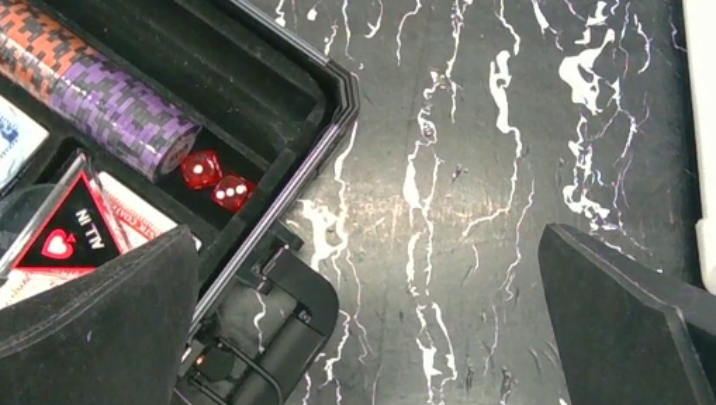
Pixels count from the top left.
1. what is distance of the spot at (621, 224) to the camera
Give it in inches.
I'd estimate 15 in.
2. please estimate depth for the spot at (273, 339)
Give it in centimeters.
I'd estimate 33 cm.
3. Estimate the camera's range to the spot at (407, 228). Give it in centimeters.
Depth: 36 cm.
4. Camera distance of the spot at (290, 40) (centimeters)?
Close to 32 cm.
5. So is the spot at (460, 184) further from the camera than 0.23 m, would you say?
Yes.
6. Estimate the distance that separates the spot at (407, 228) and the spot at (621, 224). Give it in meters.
It's about 0.13 m.
